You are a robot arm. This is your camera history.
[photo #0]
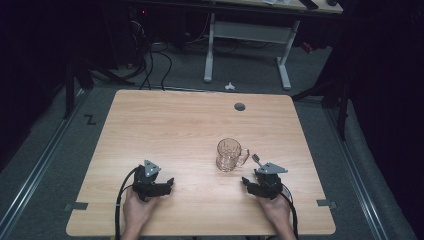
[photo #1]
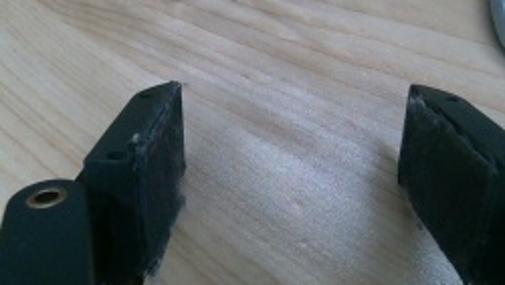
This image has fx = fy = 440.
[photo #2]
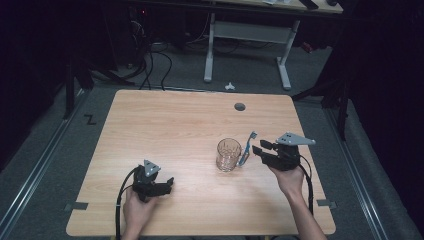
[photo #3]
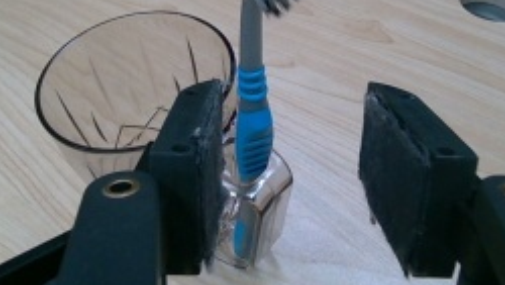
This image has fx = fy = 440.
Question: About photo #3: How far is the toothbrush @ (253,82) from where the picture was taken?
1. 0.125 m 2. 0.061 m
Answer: 1

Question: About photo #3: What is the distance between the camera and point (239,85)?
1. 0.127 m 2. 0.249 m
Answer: 1

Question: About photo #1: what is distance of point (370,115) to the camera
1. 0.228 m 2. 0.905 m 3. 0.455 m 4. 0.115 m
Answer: 4

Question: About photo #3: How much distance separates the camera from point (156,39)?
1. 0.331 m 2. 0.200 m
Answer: 2

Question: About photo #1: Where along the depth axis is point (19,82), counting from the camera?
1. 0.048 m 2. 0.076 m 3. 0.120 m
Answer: 3

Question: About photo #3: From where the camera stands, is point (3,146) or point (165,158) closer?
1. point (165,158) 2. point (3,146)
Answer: 1

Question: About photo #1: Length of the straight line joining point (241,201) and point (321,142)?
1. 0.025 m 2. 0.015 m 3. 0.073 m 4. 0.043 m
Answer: 1

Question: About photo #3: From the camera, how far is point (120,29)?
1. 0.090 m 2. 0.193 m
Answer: 2

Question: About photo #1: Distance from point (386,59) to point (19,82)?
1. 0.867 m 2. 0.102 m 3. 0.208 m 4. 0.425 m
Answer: 2

